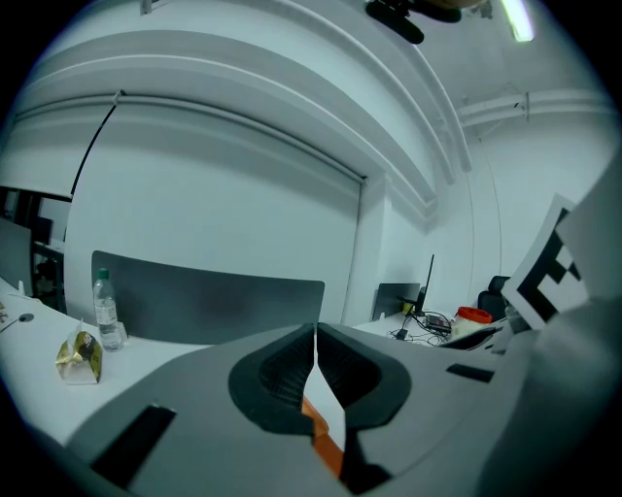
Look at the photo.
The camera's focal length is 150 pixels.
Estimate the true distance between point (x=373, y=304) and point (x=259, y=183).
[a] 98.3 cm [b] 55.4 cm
[a]
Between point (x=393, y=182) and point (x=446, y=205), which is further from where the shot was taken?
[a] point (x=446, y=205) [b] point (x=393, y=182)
[a]
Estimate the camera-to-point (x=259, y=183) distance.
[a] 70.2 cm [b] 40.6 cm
[a]
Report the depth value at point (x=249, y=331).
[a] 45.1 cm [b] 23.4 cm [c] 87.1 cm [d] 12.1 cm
[a]
